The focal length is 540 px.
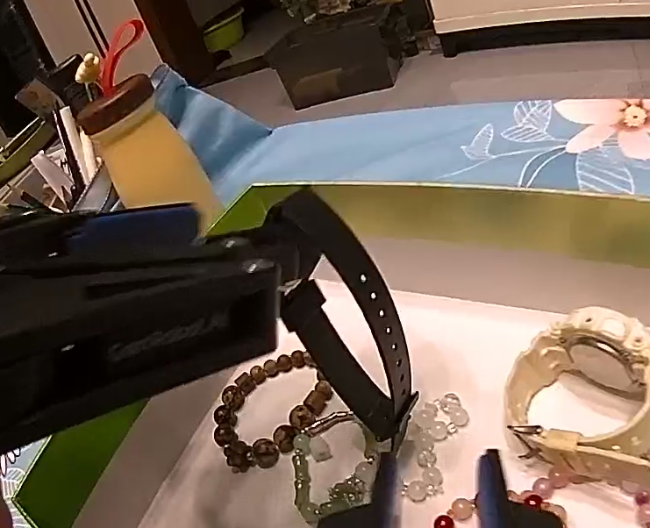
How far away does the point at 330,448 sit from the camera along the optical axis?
23.5 cm

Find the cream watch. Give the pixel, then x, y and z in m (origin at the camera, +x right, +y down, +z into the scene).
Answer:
(588, 365), at (0.103, 0.039, 0.193)

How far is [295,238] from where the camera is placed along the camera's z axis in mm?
165

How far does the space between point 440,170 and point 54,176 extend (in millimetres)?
352

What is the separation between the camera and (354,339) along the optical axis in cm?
27.9

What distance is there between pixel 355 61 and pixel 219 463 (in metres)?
1.615

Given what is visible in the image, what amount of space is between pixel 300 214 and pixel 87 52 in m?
3.065

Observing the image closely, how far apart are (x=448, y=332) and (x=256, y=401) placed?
10.5 cm

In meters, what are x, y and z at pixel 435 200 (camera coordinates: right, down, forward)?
(0.048, -0.028, 0.233)

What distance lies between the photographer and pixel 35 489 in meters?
0.198

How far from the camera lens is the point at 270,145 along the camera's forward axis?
20.06 inches

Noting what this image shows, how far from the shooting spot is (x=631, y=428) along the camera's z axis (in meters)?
0.148

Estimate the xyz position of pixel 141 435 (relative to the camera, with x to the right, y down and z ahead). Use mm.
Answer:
(-94, 80, 248)

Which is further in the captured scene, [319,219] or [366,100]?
[366,100]

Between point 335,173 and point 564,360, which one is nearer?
point 564,360

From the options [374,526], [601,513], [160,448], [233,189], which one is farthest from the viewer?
[233,189]

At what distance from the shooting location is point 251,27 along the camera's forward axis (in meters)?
3.276

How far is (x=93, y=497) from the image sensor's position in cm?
22.3
